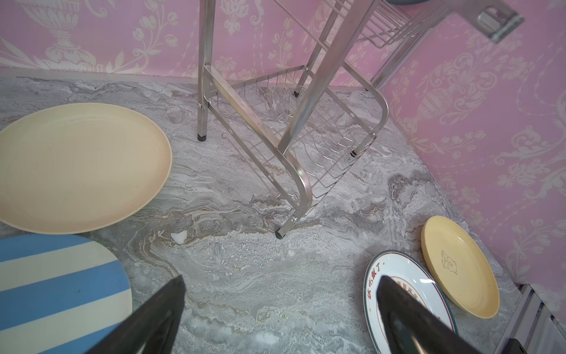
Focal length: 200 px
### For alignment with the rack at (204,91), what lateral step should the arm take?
left: 4.4 inches

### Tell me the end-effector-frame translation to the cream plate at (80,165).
left: 11.2 inches, down: 1.2 inches and forward: 7.9 inches

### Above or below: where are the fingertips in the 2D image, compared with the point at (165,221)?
below

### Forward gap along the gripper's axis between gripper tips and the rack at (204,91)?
10.3 inches

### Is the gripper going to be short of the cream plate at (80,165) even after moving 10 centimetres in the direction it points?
yes

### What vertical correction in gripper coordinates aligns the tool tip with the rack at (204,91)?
up: 2.2 inches

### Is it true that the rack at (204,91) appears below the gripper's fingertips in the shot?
no

